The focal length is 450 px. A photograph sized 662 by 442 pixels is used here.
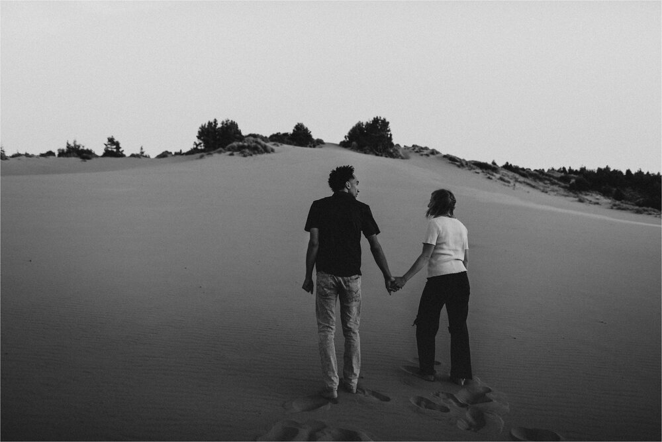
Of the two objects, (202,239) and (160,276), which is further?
(202,239)

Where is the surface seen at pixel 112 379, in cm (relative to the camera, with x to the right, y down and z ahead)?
(-203, 147, 421)

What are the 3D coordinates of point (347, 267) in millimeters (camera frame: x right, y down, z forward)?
(146, 417, 4070)

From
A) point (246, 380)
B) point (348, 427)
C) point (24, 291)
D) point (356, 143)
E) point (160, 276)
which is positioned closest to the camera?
point (348, 427)

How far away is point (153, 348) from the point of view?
493 centimetres

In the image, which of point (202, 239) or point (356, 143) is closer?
point (202, 239)

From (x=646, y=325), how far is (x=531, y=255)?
182 inches

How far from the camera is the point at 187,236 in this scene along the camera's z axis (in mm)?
11078

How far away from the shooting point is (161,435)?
345cm

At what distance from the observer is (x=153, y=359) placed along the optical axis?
4668 mm

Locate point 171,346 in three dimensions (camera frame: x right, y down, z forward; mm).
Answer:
(-1760, 1390, 5004)

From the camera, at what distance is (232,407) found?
3854 mm

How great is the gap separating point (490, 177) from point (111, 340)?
3369cm

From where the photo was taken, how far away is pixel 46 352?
15.4 ft

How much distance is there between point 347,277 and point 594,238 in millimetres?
12247

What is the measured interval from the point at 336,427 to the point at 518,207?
18.6 m

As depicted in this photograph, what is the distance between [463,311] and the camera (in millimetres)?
4477

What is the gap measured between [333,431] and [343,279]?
123cm

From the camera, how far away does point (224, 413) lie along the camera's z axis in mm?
3762

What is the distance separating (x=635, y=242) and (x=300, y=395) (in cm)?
1306

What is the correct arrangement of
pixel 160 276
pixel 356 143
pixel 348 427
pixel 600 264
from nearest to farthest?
pixel 348 427 < pixel 160 276 < pixel 600 264 < pixel 356 143

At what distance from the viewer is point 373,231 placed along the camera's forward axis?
421 cm

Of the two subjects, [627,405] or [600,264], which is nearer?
[627,405]
